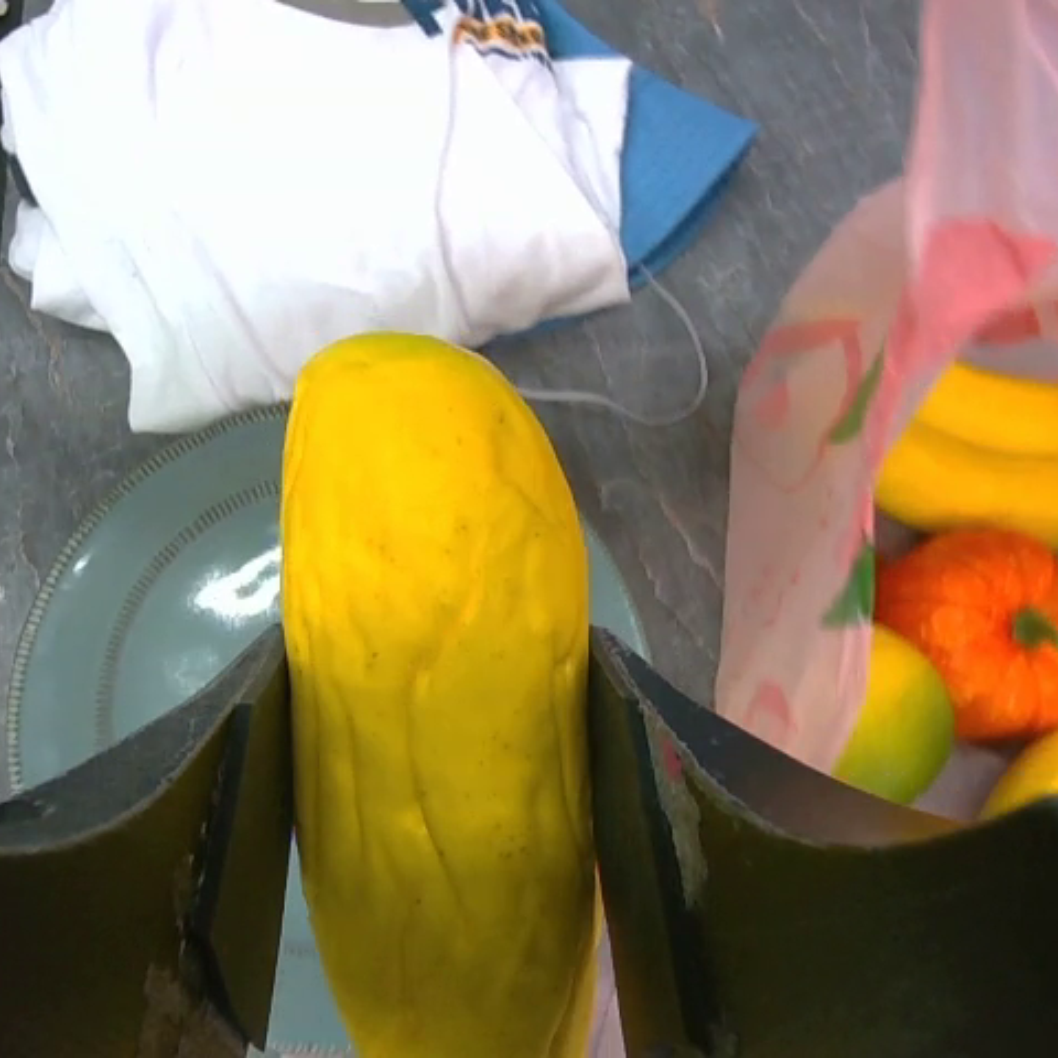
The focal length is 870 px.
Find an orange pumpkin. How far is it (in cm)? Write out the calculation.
Position in the image: (990, 629)
Edges: (945, 533), (1052, 728)
Size in pixels = sqrt((1052 - 945)^2 + (728 - 533)^2) = 222 px
Actual size ≈ 7.5 cm
Distance = focal length * actual size / size in pixels = 870 * 7.5 / 222 = 29.4 cm
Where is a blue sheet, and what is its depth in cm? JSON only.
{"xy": [671, 155], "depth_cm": 35.8}
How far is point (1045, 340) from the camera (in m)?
0.342
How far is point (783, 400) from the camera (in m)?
0.292
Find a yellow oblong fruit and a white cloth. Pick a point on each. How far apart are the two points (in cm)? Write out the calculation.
Yellow oblong fruit: pixel (435, 706), depth ≈ 11.4 cm
White cloth: pixel (307, 199), depth ≈ 31.8 cm
Gap in the image plane ≈ 15.5 cm
Depth gap = 31.8 - 11.4 = 20.4 cm
Distance = sqrt(gap in the image plane^2 + depth gap^2) = sqrt(15.5^2 + 20.4^2) = 25.6 cm
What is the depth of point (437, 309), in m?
0.319
